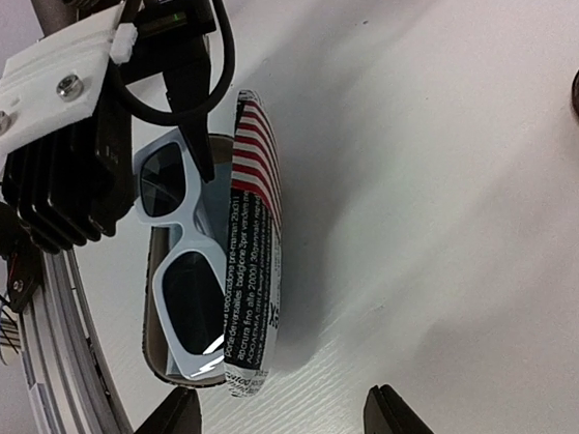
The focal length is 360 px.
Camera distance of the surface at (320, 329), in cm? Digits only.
18.0
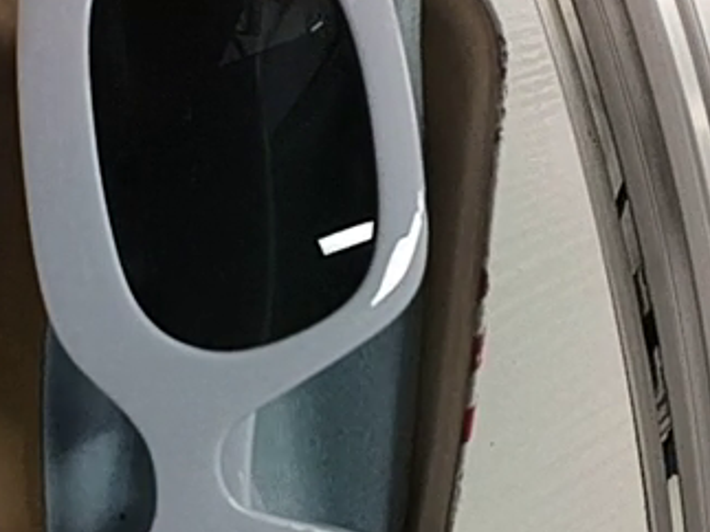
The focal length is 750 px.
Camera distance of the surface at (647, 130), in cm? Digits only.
19.1
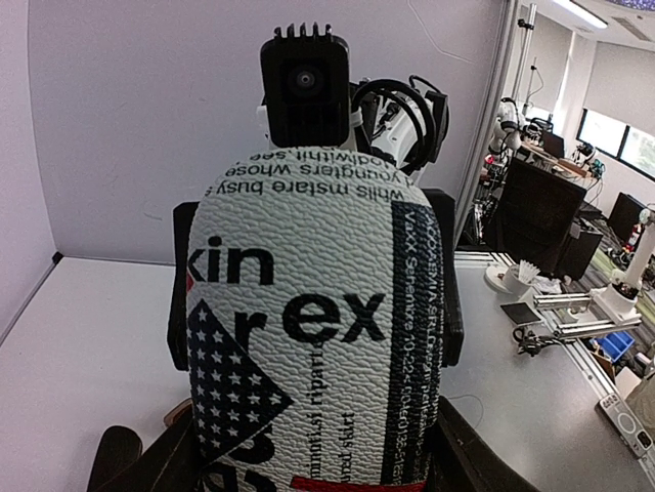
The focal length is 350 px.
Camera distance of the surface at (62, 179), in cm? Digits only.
67.8
